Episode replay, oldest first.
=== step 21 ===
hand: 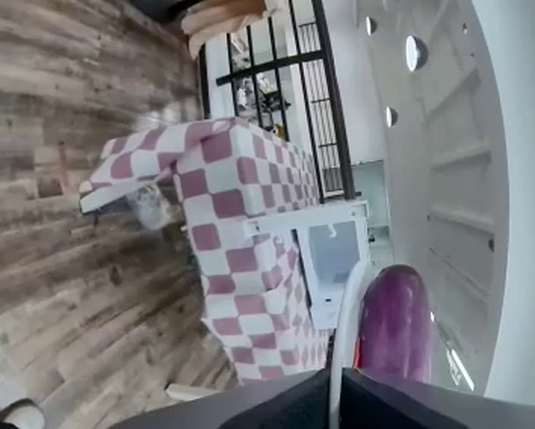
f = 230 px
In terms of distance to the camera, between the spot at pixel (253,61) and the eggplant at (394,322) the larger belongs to the spot at pixel (253,61).
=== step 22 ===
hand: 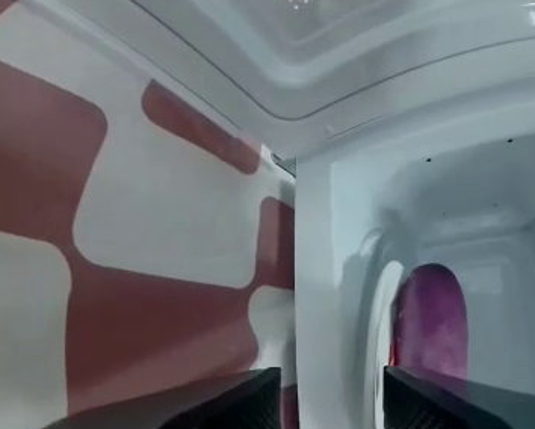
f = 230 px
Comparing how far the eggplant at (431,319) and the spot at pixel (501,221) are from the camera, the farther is the spot at pixel (501,221).
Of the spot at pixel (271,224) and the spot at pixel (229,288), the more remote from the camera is the spot at pixel (271,224).
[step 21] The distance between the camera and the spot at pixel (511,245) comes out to one hundred eight centimetres.
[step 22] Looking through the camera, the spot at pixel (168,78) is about eleven centimetres away.
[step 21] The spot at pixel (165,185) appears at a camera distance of one hundred thirty-one centimetres.
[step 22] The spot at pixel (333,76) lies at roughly ten centimetres from the camera.
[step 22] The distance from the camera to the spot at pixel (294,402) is twelve centimetres.
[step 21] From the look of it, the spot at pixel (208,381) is one hundred twenty-one centimetres from the camera.
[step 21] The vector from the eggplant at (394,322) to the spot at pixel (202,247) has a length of fifty-eight centimetres.
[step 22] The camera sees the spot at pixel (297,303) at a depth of twelve centimetres.
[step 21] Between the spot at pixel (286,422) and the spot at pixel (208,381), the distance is one hundred fifty-three centimetres.
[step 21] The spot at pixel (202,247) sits sixty-three centimetres from the camera.
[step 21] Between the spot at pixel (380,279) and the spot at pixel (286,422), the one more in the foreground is the spot at pixel (286,422).
